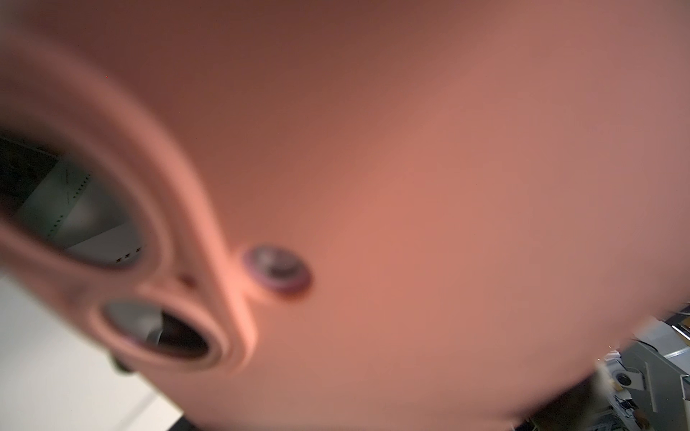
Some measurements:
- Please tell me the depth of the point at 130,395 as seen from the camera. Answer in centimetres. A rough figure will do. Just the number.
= 25
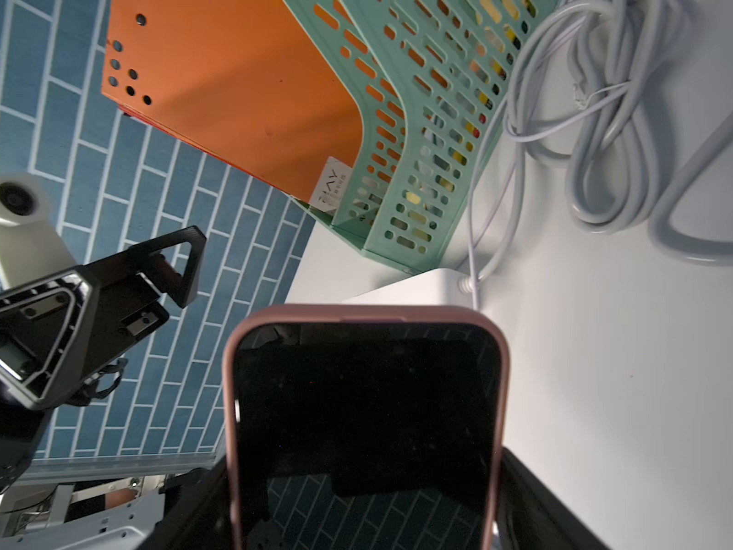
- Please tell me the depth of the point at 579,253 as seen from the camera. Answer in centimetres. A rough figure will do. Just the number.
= 22
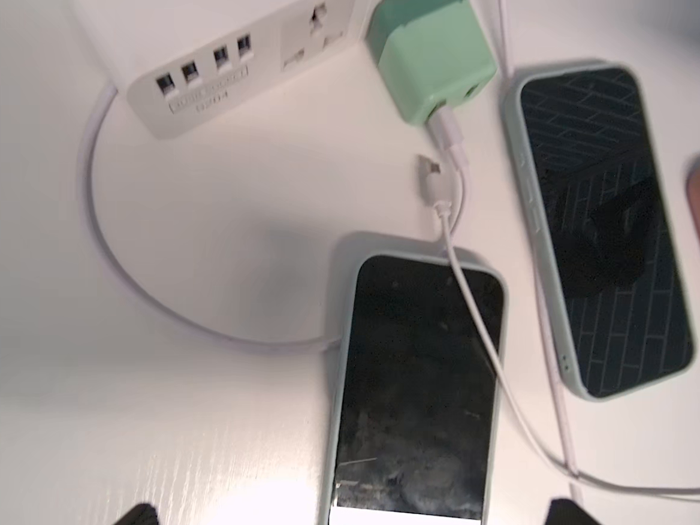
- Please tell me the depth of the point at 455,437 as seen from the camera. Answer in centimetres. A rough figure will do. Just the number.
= 17
